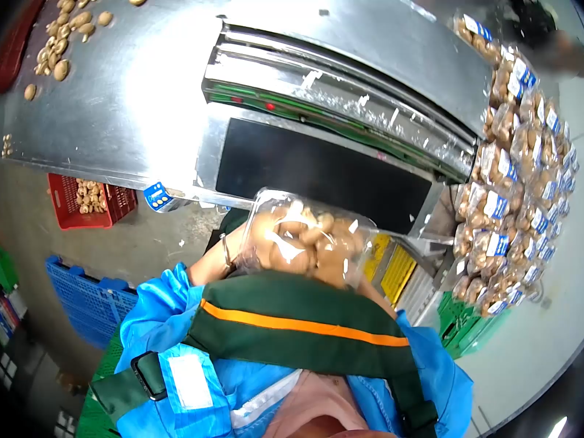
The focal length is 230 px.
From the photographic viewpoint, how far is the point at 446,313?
1.017m

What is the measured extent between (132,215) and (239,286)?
147.0 centimetres

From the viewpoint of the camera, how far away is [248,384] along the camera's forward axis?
0.455 ft

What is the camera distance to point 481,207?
433 mm

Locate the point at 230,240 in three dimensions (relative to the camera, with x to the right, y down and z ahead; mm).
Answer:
(-101, 35, 358)

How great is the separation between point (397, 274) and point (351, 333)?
4.993 feet

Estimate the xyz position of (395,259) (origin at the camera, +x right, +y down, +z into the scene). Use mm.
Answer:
(775, 313, 1543)

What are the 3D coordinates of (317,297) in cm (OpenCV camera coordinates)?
(2.6, 8.3, 22.6)

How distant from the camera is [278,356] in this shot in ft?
0.547

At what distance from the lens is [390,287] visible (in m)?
1.547

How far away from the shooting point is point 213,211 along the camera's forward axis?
133.3 centimetres

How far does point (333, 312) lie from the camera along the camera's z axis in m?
0.211

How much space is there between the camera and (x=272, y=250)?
0.281 meters

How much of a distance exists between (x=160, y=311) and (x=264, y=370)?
194mm

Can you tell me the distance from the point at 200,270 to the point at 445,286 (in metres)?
0.859

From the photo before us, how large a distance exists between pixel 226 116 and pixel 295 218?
190 mm

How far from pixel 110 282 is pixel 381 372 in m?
2.116

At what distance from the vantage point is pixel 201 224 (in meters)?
1.386
